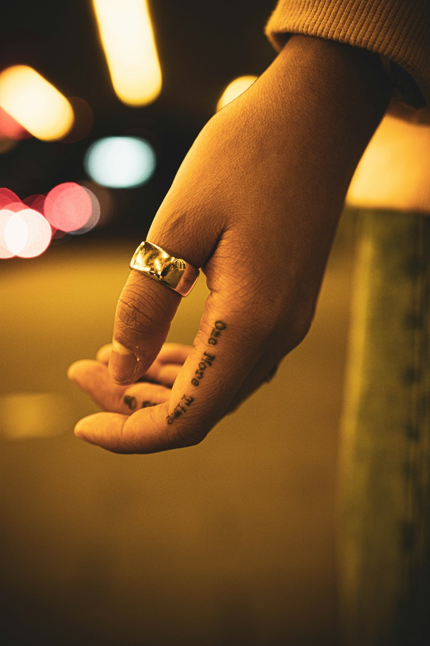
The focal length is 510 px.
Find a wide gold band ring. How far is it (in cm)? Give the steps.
Position in the image: (164, 267)
Endpoints: (135, 251), (195, 284)
Size in pixels = √((195 - 135)² + (284 - 251)²) = 68 px
True size ≈ 2.2 cm
Depth = focal length × true size / size in pixels = 510 × 2.2 / 68 = 16.5 cm
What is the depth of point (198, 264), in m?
0.17
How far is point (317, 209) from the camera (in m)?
0.17
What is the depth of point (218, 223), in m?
0.17
